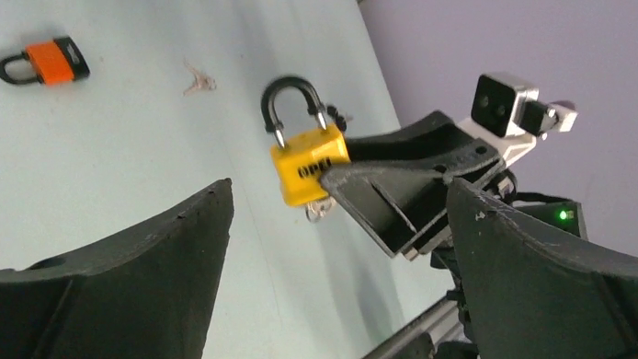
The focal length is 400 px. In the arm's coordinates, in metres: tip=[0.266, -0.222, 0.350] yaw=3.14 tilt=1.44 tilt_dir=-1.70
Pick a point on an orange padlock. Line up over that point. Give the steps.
Orange padlock: pixel (47, 61)
Spot straight below the gripper: (84, 295)
Error right in the image ≈ -0.099 m
Error up in the image ≈ 0.209 m
Image right, in the arm's axes = (cos(yaw), sin(yaw)) = (cos(3.14), sin(3.14)) = (-1.000, 0.002)
Image up, in the arm's axes = (-sin(yaw), cos(yaw)) = (-0.002, -1.000)
Move = error right × image right + error up × image up = -0.099 × (-1.000, 0.002) + 0.209 × (-0.002, -1.000) = (0.099, -0.209) m
Goal = tip + move = (0.266, -0.222) + (0.099, -0.209) = (0.365, -0.431) m
Length of the move = √(0.099² + (-0.209)²) = 0.231 m
Already lined up (within 0.02 m)? 0.231 ≥ 0.02, so no
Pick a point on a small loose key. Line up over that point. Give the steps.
Small loose key: pixel (199, 84)
Spot straight below the gripper: (84, 295)
Error right in the image ≈ 0.062 m
Error up in the image ≈ 0.276 m
Image right, in the arm's axes = (cos(yaw), sin(yaw)) = (cos(3.14), sin(3.14)) = (-1.000, 0.002)
Image up, in the arm's axes = (-sin(yaw), cos(yaw)) = (-0.002, -1.000)
Move = error right × image right + error up × image up = 0.062 × (-1.000, 0.002) + 0.276 × (-0.002, -1.000) = (-0.063, -0.276) m
Goal = tip + move = (0.266, -0.222) + (-0.063, -0.276) = (0.203, -0.498) m
Length of the move = √((-0.063)² + (-0.276)²) = 0.283 m
Already lined up (within 0.02 m)? 0.283 ≥ 0.02, so no
